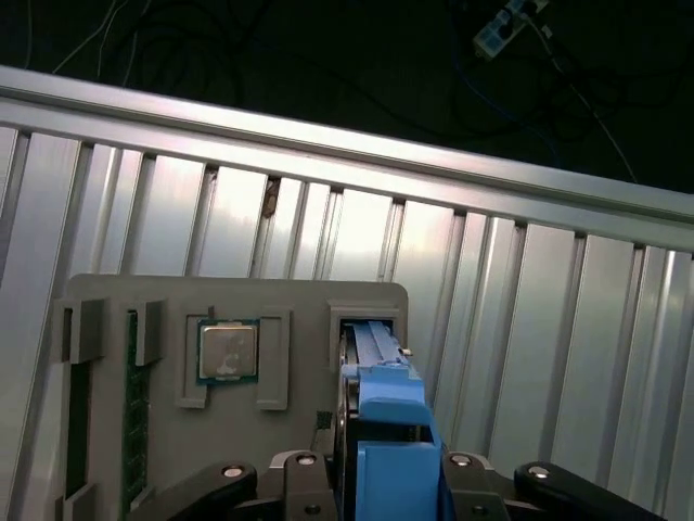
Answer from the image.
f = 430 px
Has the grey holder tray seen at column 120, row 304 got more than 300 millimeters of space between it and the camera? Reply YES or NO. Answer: NO
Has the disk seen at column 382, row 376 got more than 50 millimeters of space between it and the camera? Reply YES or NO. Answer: YES
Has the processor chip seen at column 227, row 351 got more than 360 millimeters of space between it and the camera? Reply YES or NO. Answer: NO
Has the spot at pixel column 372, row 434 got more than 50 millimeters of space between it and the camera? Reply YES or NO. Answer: YES
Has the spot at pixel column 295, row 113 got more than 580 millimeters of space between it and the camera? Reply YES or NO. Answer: YES
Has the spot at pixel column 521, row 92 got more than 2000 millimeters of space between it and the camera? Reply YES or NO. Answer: NO
